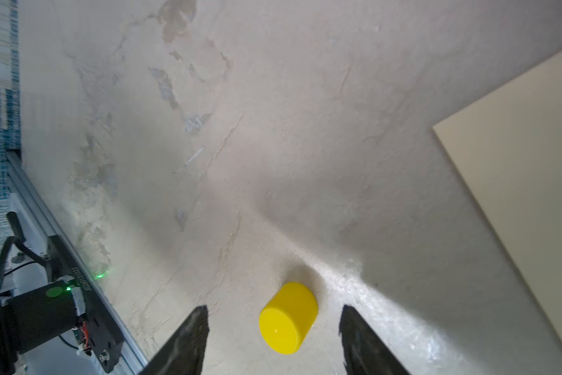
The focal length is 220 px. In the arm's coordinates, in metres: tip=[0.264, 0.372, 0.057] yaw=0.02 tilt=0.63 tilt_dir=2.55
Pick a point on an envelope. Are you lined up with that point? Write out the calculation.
Envelope: pixel (526, 171)
Where the gripper would land, going straight down: (306, 283)
Gap right in the image ≈ 0.081 m
Gap up in the image ≈ 0.058 m
Image right, in the arm's axes = (cos(yaw), sin(yaw)) = (cos(0.02), sin(0.02)) = (1.000, 0.020)
Image up, in the arm's axes = (-sin(yaw), cos(yaw)) = (-0.020, 1.000)
Move = gap right × image right + gap up × image up = 0.081 × (1.000, 0.020) + 0.058 × (-0.020, 1.000) = (0.080, 0.060) m
Target = tip + move = (0.264, 0.372) + (0.080, 0.060) = (0.344, 0.432) m
Length of the move = √(0.080² + 0.060²) = 0.100 m
Lined up (within 0.02 m)? 0.100 ≥ 0.02, so no
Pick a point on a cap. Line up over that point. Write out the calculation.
Cap: pixel (288, 317)
Where the gripper would land, going straight down: (306, 283)
Gap right in the image ≈ 0.000 m
Gap up in the image ≈ -0.008 m
Image right, in the arm's axes = (cos(yaw), sin(yaw)) = (cos(0.02), sin(0.02)) = (1.000, 0.020)
Image up, in the arm's axes = (-sin(yaw), cos(yaw)) = (-0.020, 1.000)
Move = gap right × image right + gap up × image up = 0.000 × (1.000, 0.020) + (-0.008) × (-0.020, 1.000) = (0.000, -0.008) m
Target = tip + move = (0.264, 0.372) + (0.000, -0.008) = (0.264, 0.364) m
Length of the move = √(0.000² + (-0.008)²) = 0.008 m
Already lined up (within 0.02 m)? 0.008 < 0.02, so yes
